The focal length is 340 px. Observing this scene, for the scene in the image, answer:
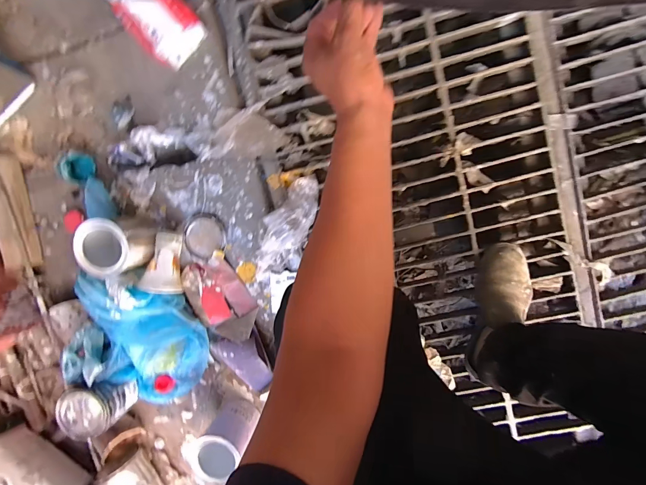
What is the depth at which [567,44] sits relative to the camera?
25.17 inches

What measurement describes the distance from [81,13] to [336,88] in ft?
2.31

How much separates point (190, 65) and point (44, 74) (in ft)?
1.12

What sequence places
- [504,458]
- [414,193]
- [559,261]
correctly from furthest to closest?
1. [414,193]
2. [559,261]
3. [504,458]

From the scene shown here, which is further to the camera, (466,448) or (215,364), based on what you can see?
(215,364)

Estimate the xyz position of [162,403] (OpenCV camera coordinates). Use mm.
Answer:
(-369, 370, 775)

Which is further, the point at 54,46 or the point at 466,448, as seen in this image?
the point at 54,46

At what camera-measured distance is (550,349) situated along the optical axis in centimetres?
48.2

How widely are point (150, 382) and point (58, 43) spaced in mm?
765

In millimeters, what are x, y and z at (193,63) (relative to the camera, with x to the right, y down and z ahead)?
(-266, -366, 690)

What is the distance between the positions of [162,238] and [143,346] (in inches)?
9.74

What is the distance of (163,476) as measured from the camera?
80.6 cm

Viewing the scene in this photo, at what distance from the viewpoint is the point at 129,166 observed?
708 mm

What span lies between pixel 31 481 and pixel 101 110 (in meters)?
0.80

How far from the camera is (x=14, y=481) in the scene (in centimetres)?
70.0

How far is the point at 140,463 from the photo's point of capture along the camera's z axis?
0.75m

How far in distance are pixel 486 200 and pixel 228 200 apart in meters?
0.54

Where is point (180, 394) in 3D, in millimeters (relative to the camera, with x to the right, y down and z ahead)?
(-327, 349, 775)

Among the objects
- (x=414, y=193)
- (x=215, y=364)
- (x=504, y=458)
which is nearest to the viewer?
(x=504, y=458)

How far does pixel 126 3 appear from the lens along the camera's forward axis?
2.048 feet

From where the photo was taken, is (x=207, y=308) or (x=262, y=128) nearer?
(x=262, y=128)

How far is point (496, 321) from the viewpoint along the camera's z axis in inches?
24.20

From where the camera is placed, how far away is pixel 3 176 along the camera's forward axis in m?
0.72
